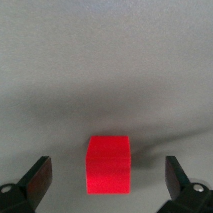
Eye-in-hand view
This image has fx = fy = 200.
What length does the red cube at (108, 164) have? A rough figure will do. 5 centimetres
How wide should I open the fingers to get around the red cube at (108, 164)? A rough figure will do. 3 centimetres
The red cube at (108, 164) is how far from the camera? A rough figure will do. 14 centimetres
